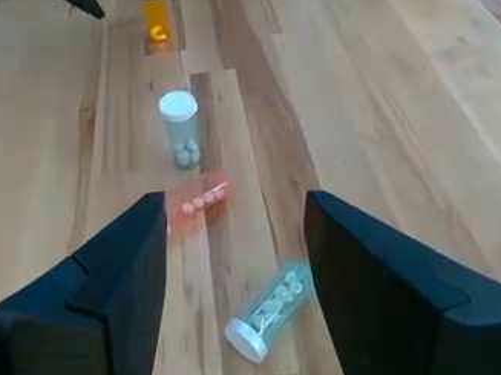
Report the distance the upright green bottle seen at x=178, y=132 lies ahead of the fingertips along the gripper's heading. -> 24.7 cm
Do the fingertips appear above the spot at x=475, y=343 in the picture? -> yes
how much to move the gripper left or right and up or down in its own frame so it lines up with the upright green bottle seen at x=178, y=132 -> left 2.5 cm, down 7.6 cm
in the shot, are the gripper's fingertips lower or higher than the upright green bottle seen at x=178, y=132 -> lower
